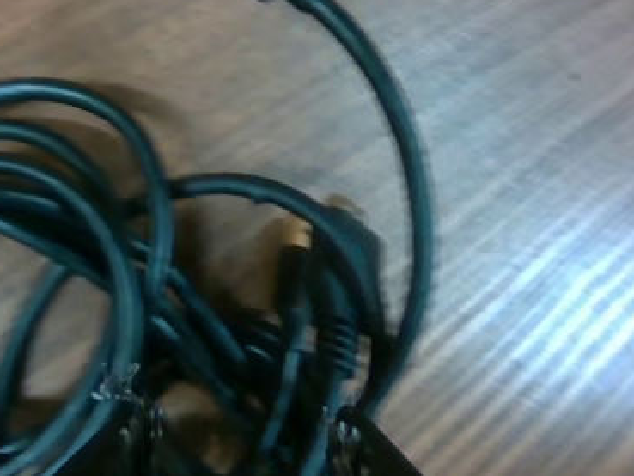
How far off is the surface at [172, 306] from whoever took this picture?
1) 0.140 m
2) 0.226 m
1)

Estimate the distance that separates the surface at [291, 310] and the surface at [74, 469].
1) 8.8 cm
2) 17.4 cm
1)

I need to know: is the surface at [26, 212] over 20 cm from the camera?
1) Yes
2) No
2)

